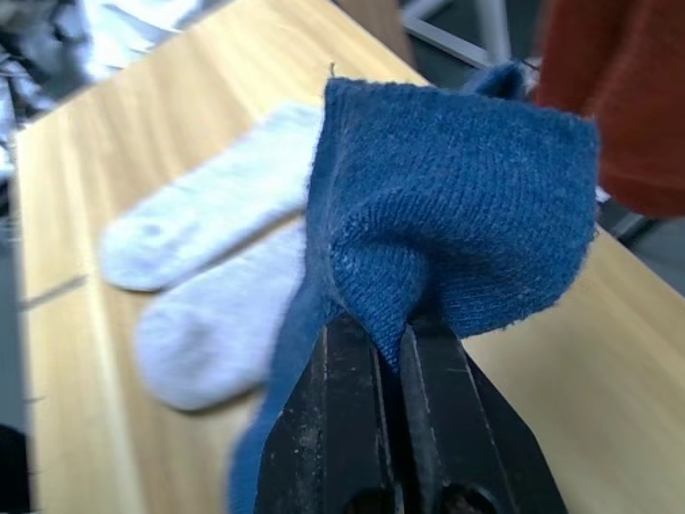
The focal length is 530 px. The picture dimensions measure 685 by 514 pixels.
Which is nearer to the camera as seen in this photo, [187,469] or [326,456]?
[326,456]

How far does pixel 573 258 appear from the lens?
91 mm

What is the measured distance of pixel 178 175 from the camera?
1.186 feet

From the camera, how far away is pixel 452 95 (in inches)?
3.87

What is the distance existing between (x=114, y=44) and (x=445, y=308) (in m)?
0.94

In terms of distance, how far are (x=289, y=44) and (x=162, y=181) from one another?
148 mm

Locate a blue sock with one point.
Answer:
[442,214]

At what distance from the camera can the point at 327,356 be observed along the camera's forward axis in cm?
7.5

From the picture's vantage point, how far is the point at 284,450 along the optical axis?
0.208ft

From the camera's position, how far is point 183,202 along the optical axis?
1.081ft

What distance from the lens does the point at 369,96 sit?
10.3 centimetres

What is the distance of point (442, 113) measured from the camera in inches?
3.80

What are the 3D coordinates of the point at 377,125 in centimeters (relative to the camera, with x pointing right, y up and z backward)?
(0.7, 2.4, -9.9)

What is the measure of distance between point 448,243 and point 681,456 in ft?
0.53

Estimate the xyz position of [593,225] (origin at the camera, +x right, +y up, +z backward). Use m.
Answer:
(0.044, 0.005, -0.094)

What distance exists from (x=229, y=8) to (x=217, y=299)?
0.32 meters

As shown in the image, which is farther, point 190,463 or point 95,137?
point 95,137

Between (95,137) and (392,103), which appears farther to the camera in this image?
(95,137)
